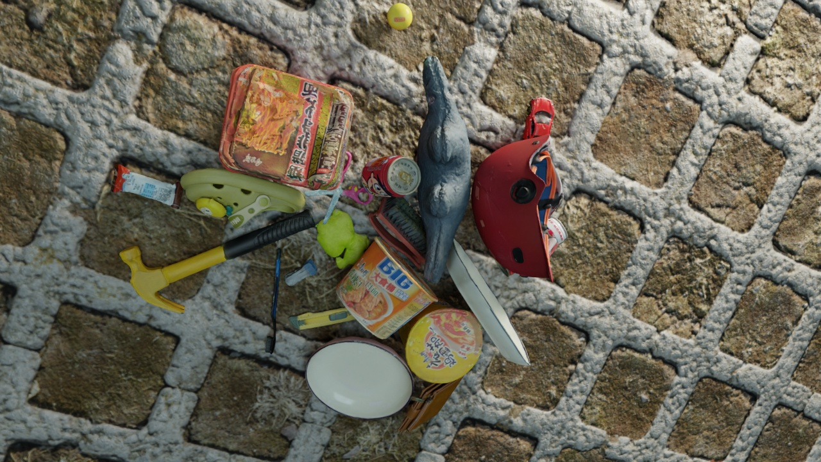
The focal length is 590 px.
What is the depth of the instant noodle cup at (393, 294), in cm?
98.2
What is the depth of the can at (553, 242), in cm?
108.5
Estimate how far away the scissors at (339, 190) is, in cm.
96.6
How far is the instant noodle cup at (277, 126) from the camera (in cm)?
90.1
